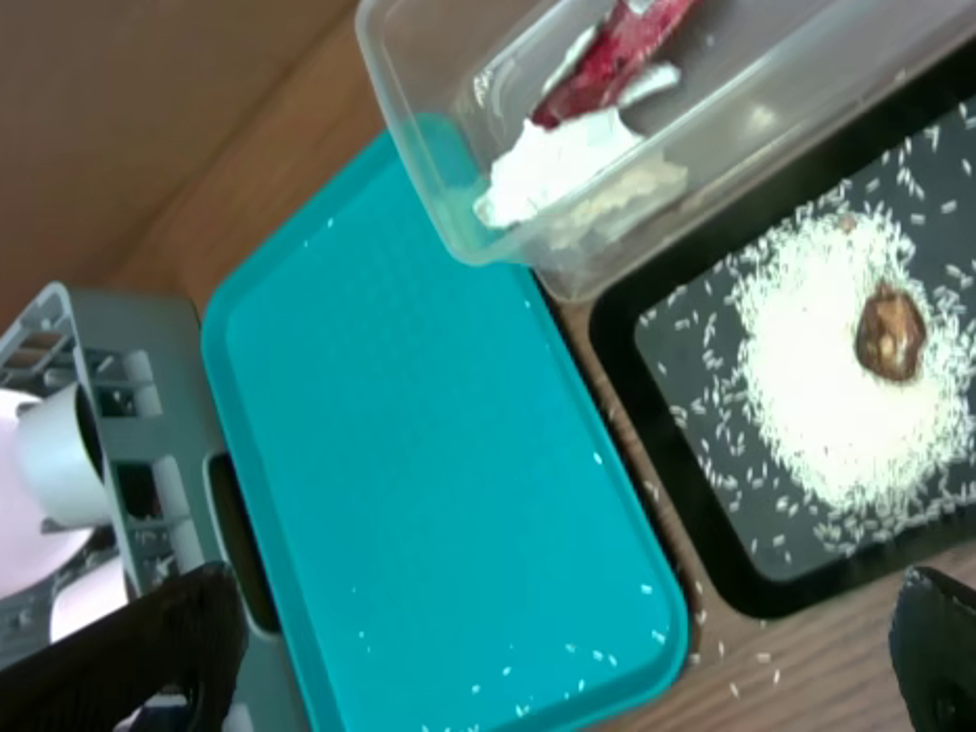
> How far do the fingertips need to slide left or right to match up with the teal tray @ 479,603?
Looks like 56 millimeters left.
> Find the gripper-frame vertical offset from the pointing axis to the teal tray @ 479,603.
The teal tray @ 479,603 is 256 millimeters down.
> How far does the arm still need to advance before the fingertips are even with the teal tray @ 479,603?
Still 257 millimeters.
